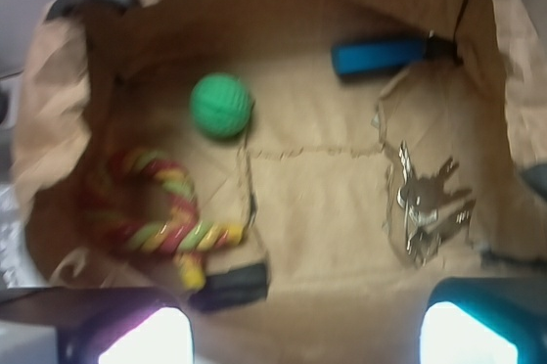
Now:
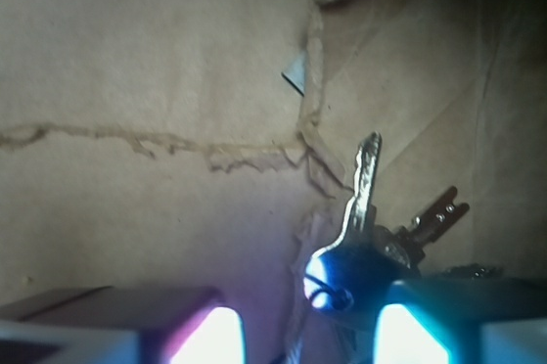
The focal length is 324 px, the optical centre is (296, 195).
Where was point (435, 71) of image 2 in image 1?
[427, 110]
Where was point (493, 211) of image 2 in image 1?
[463, 158]
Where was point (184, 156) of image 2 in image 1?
[343, 153]
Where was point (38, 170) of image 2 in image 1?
[300, 162]
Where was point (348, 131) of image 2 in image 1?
[397, 137]
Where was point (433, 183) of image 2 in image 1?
[434, 151]
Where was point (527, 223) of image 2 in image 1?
[477, 160]
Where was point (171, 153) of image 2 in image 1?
[339, 153]
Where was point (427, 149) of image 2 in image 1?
[429, 139]
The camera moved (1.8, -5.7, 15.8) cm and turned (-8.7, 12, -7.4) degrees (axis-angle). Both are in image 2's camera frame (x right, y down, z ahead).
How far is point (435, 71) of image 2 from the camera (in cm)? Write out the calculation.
In image 1: (427, 110)
Lens distortion: small
Corrected for the turn = (427, 110) rotated by (8.7, -12, 7.4) degrees = (370, 76)
Parallax in x = 370 − 435 = -65 px
Pixels from centre = 370 − 296 = 74 px
Depth = (focal length × move right − pixels from centre × move ahead) / parallax = (324 × 1.8 − 74 × 15.8) / (-65) = (583.2 − 1169.2) / (-65) = -586 / (-65) = 9.0 cm
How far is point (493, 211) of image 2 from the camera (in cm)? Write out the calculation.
In image 1: (463, 158)
Lens distortion: too large to triangulate
Estimated depth ≈ 9.5 cm
